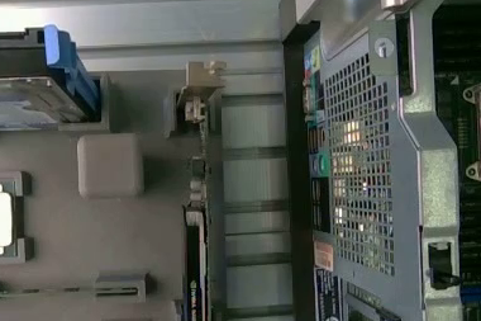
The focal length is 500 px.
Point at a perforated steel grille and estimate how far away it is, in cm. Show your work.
Position in the image: (356, 105)
Edge pixels: (354, 63), (366, 265)
Apparent size = sqrt((366 - 354)**2 + (265 - 63)**2) = 202 px
True size ~ 11.0 cm
Distance = focal length * true size / apparent size = 500 * 11.0 / 202 = 27.2 cm
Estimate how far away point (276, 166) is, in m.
0.37
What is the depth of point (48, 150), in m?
0.36
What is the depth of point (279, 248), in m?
0.38
